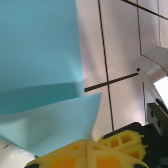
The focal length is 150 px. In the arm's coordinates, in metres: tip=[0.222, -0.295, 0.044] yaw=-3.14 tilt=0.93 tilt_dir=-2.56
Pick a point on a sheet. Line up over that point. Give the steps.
Sheet: at (17, 57)
Spot straight below the gripper: (49, 136)
Offset right in the image ≈ -0.025 m
Offset up in the image ≈ 0.057 m
Image right, in the arm's axes = (cos(yaw), sin(yaw)) = (cos(-3.14), sin(-3.14)) = (-1.000, -0.002)
Image up, in the arm's axes = (-sin(yaw), cos(yaw)) = (0.002, -1.000)
Move = offset right × image right + offset up × image up = -0.025 × (-1.000, -0.002) + 0.057 × (0.002, -1.000) = (0.025, -0.057) m
Target = tip + move = (0.222, -0.295) + (0.025, -0.057) = (0.247, -0.352) m
Length of the move = √(0.025² + (-0.057)²) = 0.062 m
Lined up to begin with (within 0.02 m)? 0.062 ≥ 0.02, so no
